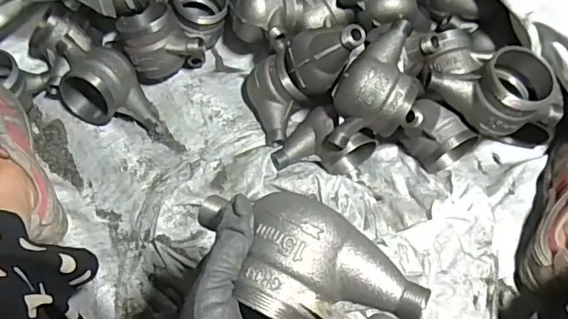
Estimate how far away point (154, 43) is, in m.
0.712
